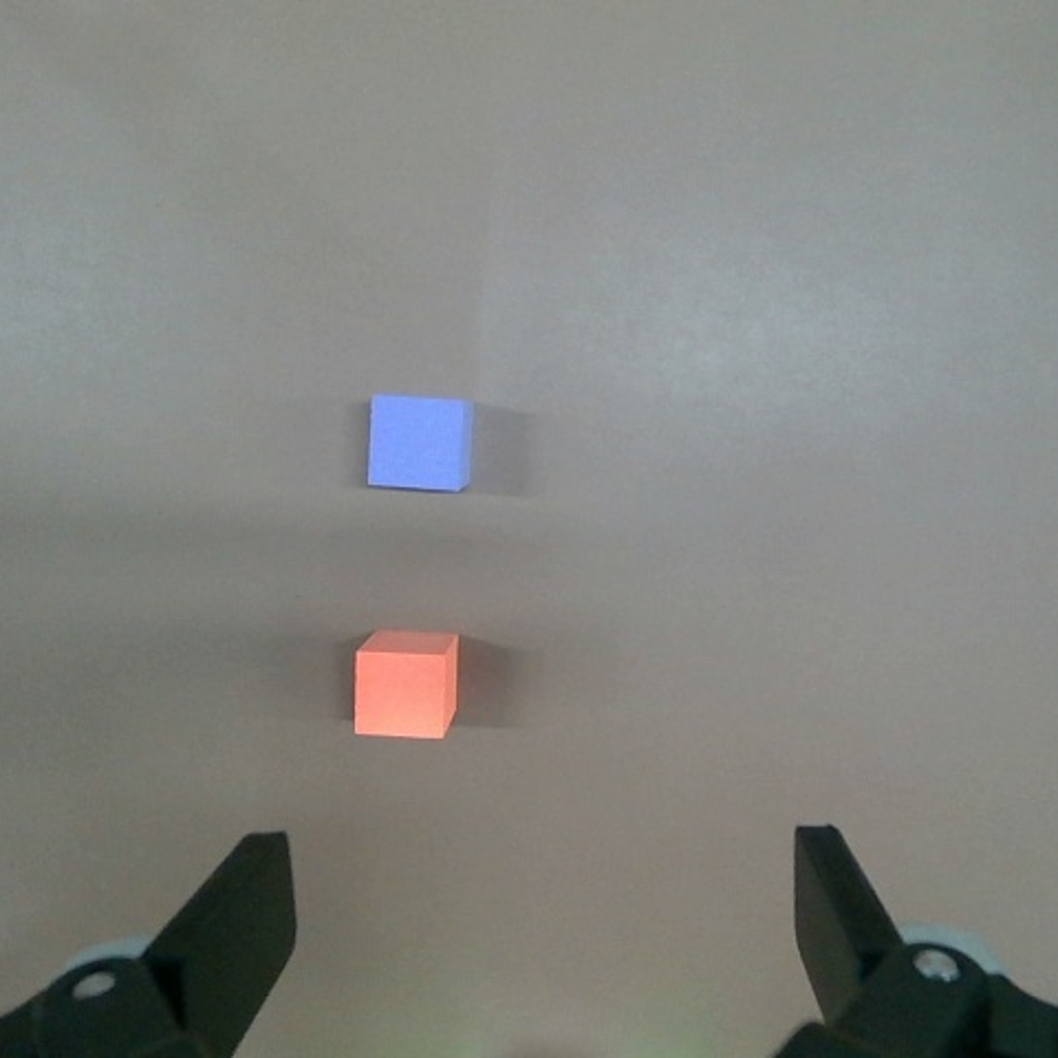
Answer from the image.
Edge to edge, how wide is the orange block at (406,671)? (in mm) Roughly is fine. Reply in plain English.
68 mm, roughly.
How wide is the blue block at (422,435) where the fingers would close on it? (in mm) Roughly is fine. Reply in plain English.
Just about 66 mm.
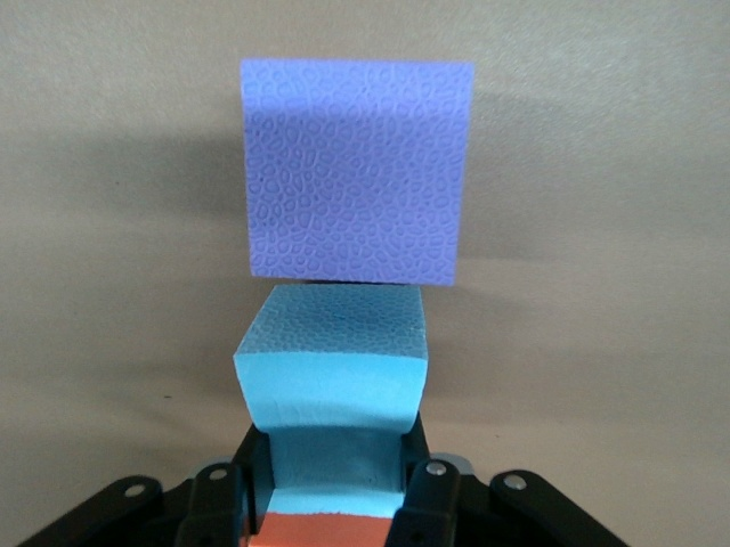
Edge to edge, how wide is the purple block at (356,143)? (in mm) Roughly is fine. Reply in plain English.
57 mm, roughly.
